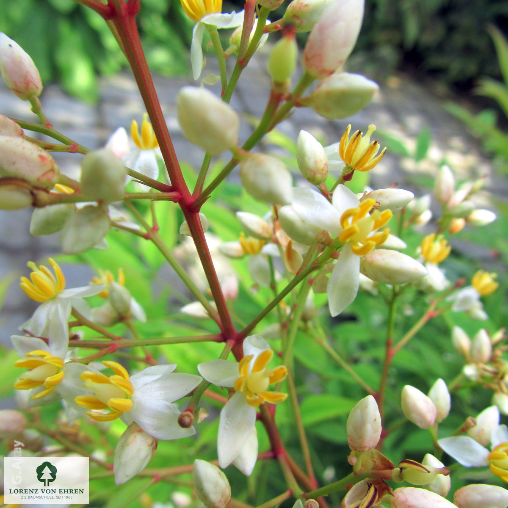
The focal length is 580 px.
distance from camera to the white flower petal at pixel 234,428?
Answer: Roughly 5.0 centimeters
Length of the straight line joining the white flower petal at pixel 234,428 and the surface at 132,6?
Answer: Roughly 3.7 centimeters
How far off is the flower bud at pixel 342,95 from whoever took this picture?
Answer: Roughly 4.3 centimeters
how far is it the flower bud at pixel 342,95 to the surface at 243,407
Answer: Roughly 2.8 centimeters
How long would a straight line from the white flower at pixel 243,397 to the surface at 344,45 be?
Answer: Roughly 3.0 centimeters
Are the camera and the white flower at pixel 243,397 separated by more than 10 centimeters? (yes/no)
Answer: No
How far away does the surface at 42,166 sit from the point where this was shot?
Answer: Roughly 4.3 centimeters
